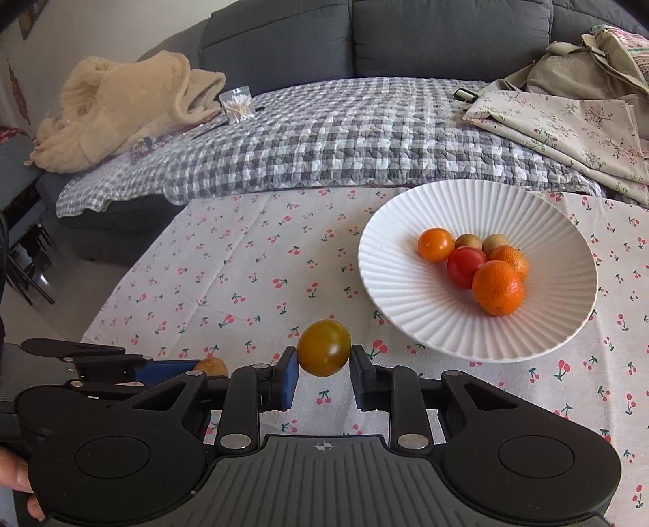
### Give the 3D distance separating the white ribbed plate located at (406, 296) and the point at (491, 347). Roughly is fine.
roughly 3 inches

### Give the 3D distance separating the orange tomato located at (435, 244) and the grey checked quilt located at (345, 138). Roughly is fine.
roughly 10 inches

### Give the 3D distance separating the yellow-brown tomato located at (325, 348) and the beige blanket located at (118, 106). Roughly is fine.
roughly 48 inches

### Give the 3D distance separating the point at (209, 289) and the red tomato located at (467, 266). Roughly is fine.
roughly 11 inches

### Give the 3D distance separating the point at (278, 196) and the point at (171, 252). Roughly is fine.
roughly 7 inches

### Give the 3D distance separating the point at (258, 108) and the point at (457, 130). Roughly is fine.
roughly 21 inches

